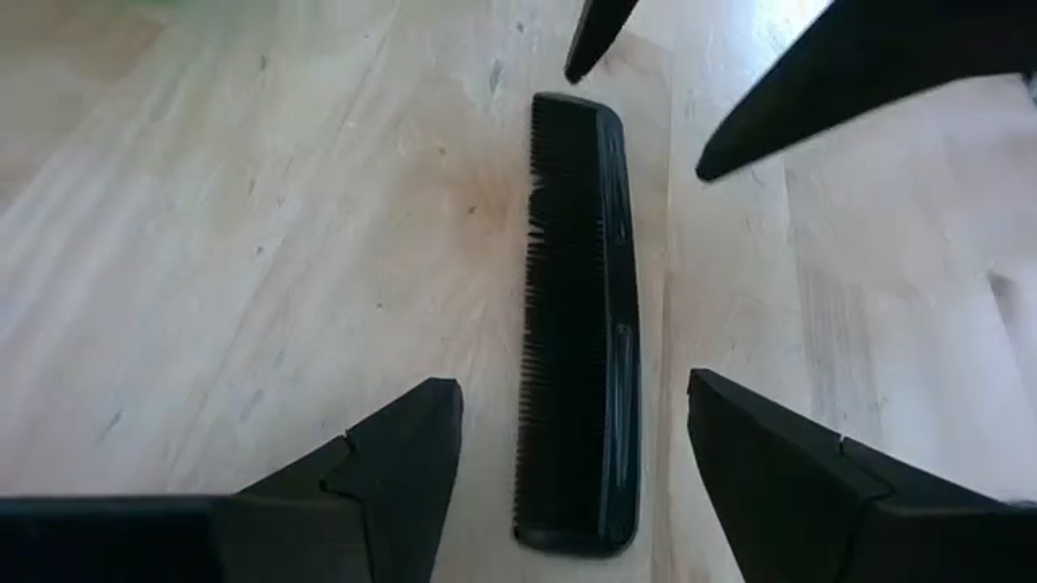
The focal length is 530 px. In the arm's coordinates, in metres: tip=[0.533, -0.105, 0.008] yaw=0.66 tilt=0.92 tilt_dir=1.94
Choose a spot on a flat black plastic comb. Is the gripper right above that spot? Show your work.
Flat black plastic comb: pixel (579, 326)
Where the gripper would land: (562, 395)
Offset right in the image ≈ 0.004 m
Offset up in the image ≈ 0.016 m
Image right, in the arm's axes = (cos(yaw), sin(yaw)) = (cos(0.66), sin(0.66)) = (0.790, 0.613)
Image up, in the arm's axes = (-sin(yaw), cos(yaw)) = (-0.613, 0.790)
Move = offset right · image right + offset up · image up = 0.004 · (0.790, 0.613) + 0.016 · (-0.613, 0.790) = (-0.007, 0.015) m
Goal = tip + move = (0.533, -0.105) + (-0.007, 0.015) = (0.526, -0.090) m
Distance to move = √((-0.007)² + 0.015²) = 0.017 m
Lined up (within 0.02 m)? 0.017 < 0.02, so yes
